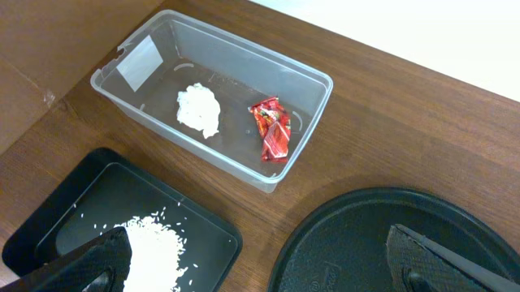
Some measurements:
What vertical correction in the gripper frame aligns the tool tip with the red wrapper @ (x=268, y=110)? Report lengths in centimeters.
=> 6.6 cm down
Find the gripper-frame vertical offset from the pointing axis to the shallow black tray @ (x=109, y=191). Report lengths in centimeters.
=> 16.6 cm down
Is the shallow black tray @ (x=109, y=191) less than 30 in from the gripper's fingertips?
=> yep
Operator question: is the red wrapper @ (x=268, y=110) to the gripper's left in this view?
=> nope
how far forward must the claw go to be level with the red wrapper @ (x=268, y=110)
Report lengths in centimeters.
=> 34.4 cm
